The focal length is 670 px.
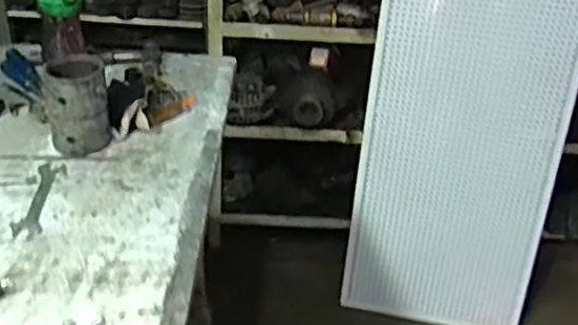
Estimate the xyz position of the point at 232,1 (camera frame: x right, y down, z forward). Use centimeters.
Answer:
(-15.4, -43.8, 178.6)

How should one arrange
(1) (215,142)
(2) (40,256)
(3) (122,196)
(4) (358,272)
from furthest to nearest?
(4) (358,272) → (1) (215,142) → (3) (122,196) → (2) (40,256)

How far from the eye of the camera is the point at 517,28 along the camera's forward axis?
161.8 cm

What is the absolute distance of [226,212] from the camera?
2.121m

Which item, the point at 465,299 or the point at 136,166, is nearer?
the point at 136,166

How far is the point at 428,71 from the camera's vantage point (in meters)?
1.719

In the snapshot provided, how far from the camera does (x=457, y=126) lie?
5.782 feet

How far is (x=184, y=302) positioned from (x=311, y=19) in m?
1.140

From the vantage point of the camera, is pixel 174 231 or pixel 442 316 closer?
pixel 174 231

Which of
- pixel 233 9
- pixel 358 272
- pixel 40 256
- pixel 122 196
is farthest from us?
pixel 358 272

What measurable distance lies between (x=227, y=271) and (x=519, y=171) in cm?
91.5

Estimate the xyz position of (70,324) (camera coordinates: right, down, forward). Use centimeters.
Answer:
(-24.7, 18.2, 77.1)

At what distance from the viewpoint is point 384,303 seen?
78.00 inches

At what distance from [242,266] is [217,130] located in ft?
3.378

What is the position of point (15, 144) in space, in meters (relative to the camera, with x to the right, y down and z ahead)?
(-0.435, -0.030, 1.059)

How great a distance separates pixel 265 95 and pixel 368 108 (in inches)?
12.23

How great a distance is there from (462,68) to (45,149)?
1.073 m

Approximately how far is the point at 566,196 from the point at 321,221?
0.745 metres

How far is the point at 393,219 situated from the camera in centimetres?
189.3

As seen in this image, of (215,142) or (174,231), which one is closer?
(174,231)

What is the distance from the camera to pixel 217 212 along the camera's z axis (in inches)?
83.71

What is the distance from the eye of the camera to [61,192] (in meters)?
0.963

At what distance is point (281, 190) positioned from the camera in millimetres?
2121
